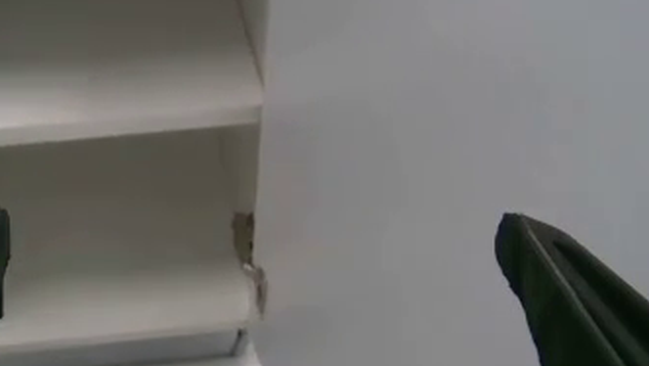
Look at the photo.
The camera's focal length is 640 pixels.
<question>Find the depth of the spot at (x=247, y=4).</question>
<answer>52.8 centimetres</answer>
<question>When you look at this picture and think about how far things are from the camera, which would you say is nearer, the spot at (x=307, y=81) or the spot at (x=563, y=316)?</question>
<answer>The spot at (x=563, y=316)</answer>
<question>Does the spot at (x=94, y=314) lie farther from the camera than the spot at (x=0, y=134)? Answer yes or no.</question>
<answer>Yes</answer>
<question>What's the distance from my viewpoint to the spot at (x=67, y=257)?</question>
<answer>67.8 centimetres</answer>
